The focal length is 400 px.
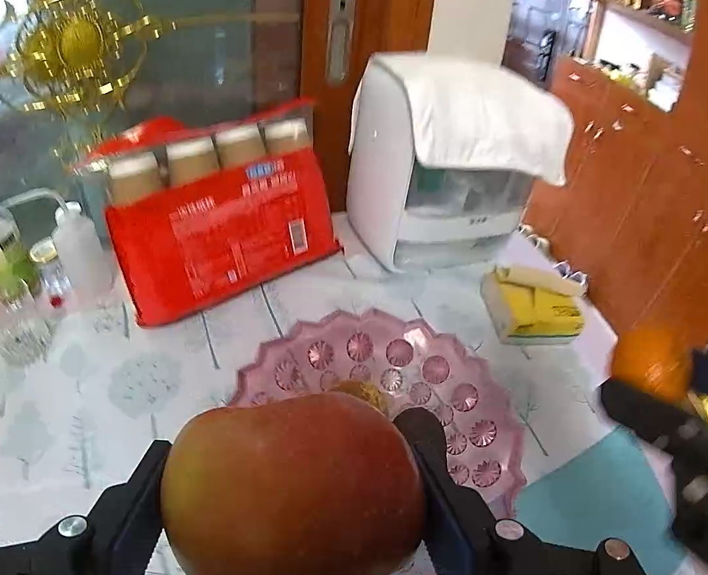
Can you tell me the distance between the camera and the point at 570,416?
0.446 metres

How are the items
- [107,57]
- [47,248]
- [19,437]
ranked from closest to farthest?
[19,437] → [107,57] → [47,248]

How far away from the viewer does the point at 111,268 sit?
491 mm

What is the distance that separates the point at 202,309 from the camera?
0.479 metres

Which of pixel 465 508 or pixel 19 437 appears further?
pixel 19 437

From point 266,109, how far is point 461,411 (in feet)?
1.635

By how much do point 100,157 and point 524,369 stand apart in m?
0.567

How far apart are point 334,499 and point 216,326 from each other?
0.422m

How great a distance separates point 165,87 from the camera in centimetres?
46.2

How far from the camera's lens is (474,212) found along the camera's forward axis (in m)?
0.525

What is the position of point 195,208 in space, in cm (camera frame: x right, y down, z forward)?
(-16.9, -9.1, 41.0)

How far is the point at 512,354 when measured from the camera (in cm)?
50.6

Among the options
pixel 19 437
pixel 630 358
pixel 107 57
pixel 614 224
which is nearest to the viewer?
pixel 630 358

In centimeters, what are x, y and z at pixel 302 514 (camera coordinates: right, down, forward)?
(-0.9, 4.4, 6.9)

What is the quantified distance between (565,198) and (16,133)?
7.367ft

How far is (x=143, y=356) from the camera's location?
16.23 inches

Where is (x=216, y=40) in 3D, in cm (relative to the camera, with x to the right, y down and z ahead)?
(-16.9, -35.1, 45.6)

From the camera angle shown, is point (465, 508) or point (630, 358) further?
point (630, 358)

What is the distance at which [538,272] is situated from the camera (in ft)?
1.657

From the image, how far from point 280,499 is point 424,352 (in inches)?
14.25

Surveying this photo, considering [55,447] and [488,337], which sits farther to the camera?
[488,337]

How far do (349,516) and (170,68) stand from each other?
56.9 centimetres

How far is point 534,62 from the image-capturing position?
2332mm
